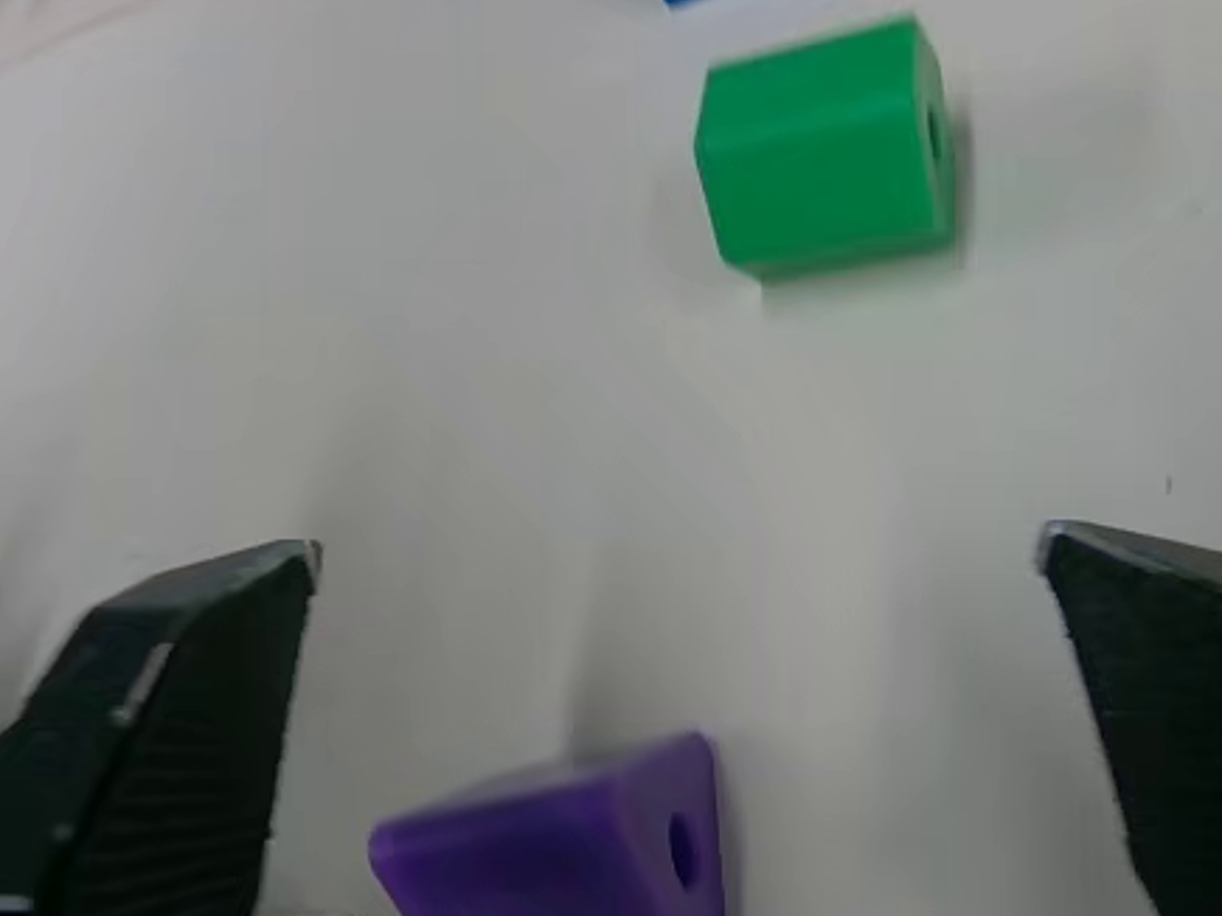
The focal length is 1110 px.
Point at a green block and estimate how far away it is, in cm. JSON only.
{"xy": [827, 141], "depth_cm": 14.8}
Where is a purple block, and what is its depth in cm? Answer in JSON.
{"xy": [557, 889], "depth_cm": 11.2}
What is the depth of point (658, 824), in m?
0.12
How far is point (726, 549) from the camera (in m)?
0.15
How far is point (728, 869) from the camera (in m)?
0.13
